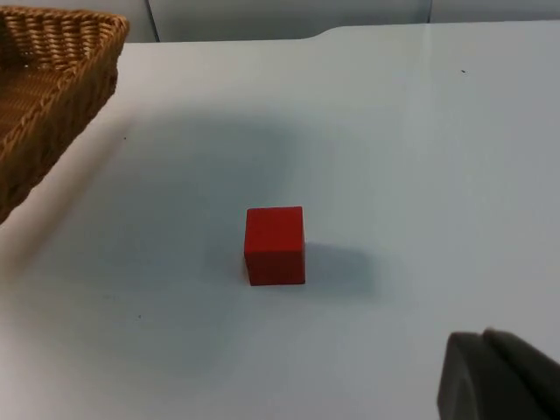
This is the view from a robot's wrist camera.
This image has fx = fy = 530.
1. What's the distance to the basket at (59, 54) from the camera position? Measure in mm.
around 601 mm
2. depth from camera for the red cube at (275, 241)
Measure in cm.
around 44.1 cm
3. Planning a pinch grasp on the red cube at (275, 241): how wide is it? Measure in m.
around 0.050 m
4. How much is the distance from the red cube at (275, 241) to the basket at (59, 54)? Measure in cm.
around 35.5 cm
